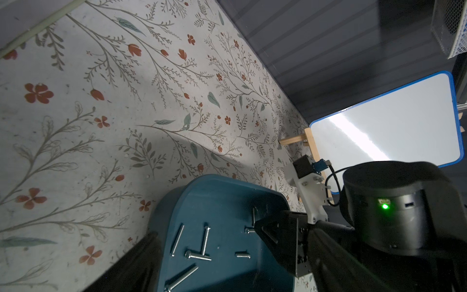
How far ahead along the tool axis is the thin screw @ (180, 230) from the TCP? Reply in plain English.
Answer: The approach-axis offset between the TCP and the thin screw @ (180, 230) is 0.071 meters.
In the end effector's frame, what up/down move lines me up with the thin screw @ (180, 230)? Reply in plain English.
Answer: The gripper's vertical error to the thin screw @ (180, 230), expressed in its own frame, is 0.086 meters down.
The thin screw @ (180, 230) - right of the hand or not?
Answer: no
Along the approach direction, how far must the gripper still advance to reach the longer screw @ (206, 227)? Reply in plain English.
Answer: The remaining forward travel before the fingers are even with the longer screw @ (206, 227) is 0.091 meters.
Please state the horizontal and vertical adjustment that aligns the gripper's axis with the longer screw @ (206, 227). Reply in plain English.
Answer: In the tool frame, pointing the fingers straight at the longer screw @ (206, 227) calls for a shift of 0.035 meters to the left and 0.107 meters down.
